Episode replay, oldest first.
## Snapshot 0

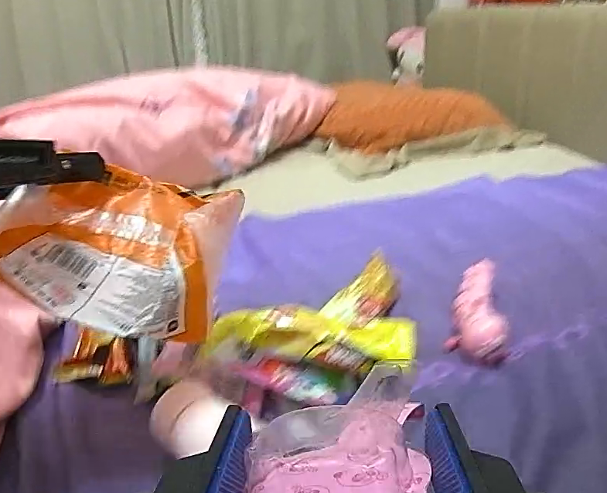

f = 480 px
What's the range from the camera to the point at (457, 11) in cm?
126.3 centimetres from the camera.
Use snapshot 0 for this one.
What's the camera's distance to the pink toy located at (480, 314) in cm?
Roughly 34.7 centimetres from the viewpoint.
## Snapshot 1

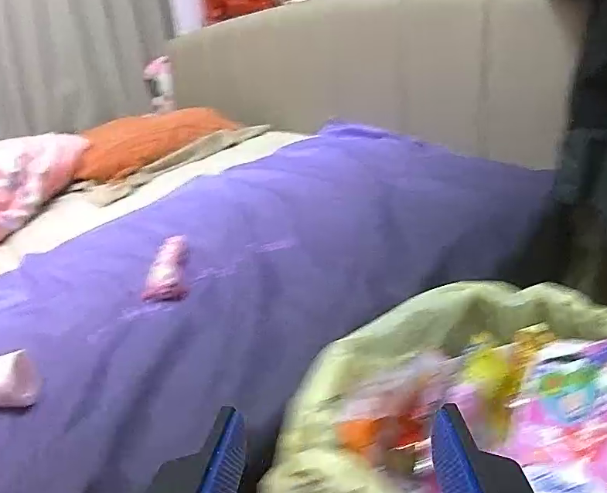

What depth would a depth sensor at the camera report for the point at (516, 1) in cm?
Maybe 65.3 centimetres.
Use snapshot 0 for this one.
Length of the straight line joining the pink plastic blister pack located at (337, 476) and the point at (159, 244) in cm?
Somewhere around 19.5 centimetres.
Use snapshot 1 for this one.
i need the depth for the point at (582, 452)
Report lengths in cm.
The point at (582, 452) sits about 19.5 centimetres away.
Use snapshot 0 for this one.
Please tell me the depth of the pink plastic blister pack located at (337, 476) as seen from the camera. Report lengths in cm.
Somewhere near 9.7 centimetres.
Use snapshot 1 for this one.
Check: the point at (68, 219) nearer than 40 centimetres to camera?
nope
